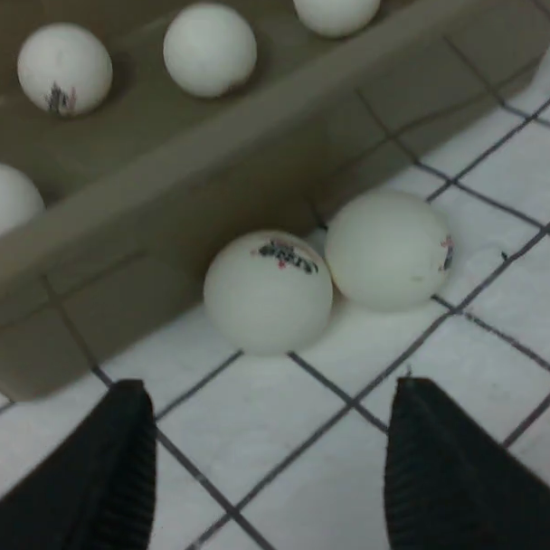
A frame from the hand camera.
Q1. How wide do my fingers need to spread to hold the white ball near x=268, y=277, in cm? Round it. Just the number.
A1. 4

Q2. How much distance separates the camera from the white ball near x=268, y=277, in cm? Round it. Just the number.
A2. 27

